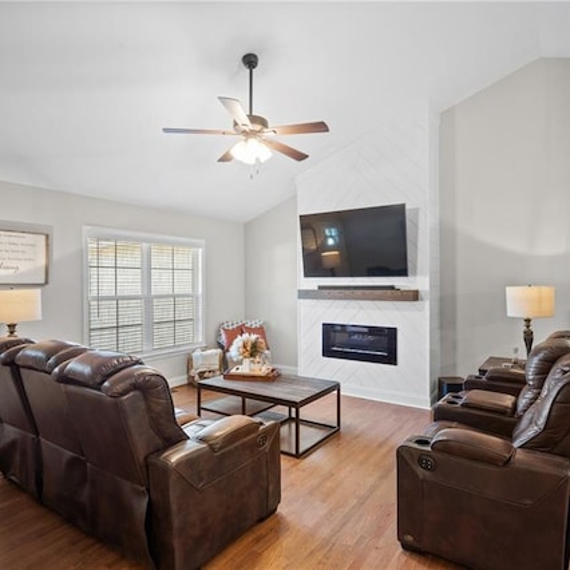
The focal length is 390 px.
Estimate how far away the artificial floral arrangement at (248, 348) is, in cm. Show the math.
Endpoints: (228, 352), (267, 346)
True span ≈ 39.3 cm
Span in pixels = √((267 - 228)² + (352 - 346)²) = 39 px
Depth = focal length · true span / span in pixels = 390 · 39.3 / 39 = 393.0 cm
